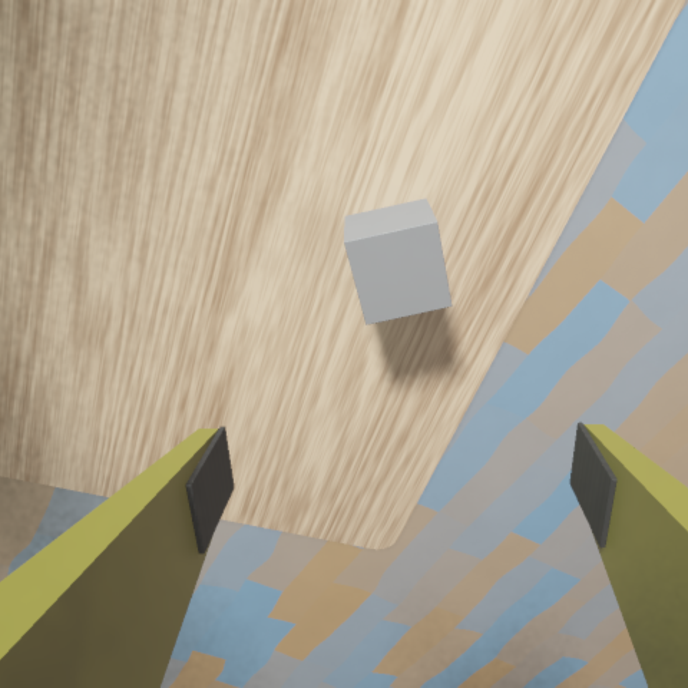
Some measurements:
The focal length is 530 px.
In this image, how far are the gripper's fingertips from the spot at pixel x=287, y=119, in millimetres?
237 mm.

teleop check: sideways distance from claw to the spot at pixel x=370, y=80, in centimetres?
1.6 cm to the left.

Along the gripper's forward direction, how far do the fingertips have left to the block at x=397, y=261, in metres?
0.182 m.

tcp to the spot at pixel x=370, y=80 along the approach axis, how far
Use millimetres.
220 mm.

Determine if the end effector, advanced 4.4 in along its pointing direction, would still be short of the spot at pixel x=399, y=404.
Yes.

